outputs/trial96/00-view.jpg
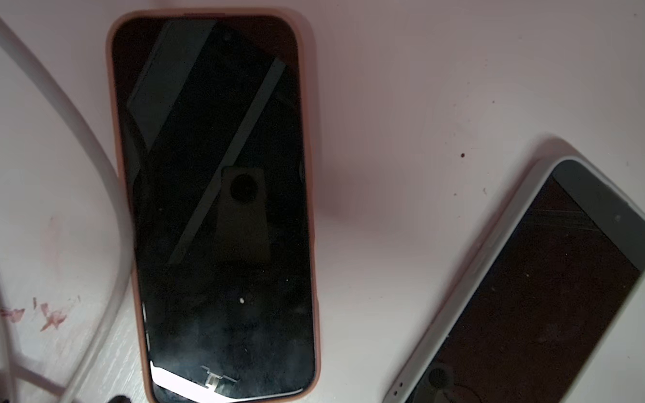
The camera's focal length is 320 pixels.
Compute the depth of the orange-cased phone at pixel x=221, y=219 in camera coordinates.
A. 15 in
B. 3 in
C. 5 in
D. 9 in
C
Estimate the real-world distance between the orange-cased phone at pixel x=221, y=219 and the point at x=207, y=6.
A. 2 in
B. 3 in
B
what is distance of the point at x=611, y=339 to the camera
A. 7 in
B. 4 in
A
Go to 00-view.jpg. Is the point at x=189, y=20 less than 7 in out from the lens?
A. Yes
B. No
A
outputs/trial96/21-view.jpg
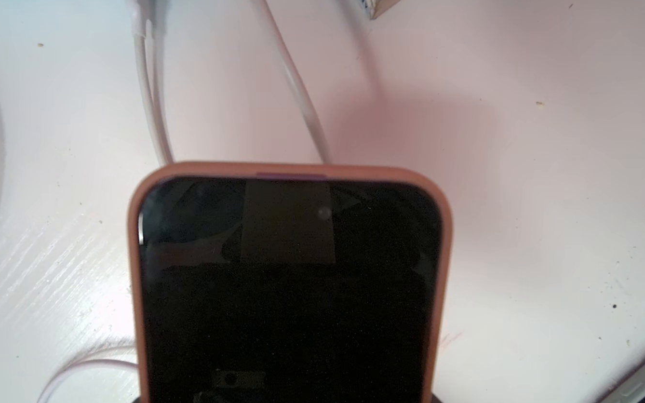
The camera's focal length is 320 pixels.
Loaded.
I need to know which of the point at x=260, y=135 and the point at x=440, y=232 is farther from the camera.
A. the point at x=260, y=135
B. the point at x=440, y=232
A
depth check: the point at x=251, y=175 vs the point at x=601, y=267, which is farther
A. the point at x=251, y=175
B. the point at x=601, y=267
B
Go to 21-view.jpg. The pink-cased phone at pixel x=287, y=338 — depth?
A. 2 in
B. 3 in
B
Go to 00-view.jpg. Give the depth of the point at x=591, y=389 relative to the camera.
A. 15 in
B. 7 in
B
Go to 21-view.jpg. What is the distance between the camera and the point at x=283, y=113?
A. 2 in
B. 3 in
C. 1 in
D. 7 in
D
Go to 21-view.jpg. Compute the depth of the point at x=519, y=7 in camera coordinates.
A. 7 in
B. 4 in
A
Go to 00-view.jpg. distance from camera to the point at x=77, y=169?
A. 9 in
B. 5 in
B
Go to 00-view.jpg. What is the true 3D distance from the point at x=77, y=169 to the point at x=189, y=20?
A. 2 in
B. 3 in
B
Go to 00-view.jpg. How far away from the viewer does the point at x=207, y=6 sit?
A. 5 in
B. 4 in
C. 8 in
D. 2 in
A
